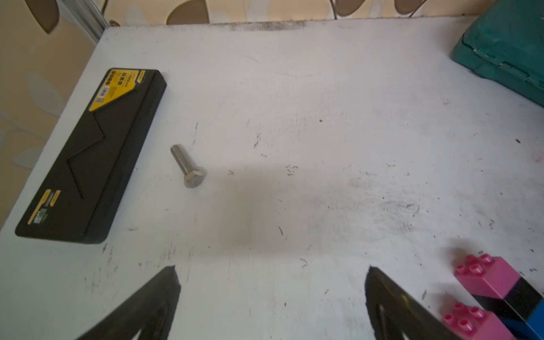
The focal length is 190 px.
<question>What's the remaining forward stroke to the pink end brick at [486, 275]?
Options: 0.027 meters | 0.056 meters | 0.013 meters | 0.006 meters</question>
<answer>0.056 meters</answer>
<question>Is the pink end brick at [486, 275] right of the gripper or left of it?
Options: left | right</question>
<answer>right</answer>
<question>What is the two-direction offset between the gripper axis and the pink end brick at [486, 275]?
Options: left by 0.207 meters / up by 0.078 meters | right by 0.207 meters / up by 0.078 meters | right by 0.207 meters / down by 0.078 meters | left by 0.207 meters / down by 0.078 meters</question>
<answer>right by 0.207 meters / down by 0.078 meters</answer>
